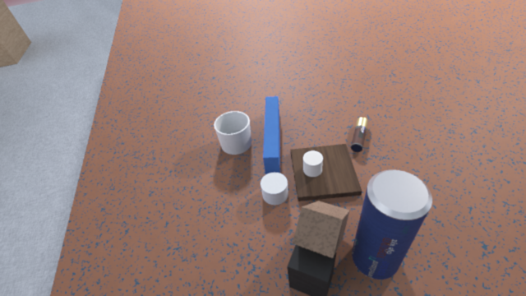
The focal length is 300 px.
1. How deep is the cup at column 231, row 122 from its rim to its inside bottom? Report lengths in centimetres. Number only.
4
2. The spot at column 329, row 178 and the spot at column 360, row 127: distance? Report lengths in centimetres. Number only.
11
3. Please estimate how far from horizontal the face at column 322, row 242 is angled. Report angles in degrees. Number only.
39
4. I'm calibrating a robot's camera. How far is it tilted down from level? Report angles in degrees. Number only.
45
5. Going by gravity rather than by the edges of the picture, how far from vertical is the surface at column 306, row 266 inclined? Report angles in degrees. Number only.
90
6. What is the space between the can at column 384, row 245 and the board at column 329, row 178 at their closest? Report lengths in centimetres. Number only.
6
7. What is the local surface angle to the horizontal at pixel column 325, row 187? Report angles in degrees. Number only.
0
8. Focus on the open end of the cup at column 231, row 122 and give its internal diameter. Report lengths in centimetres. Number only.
5
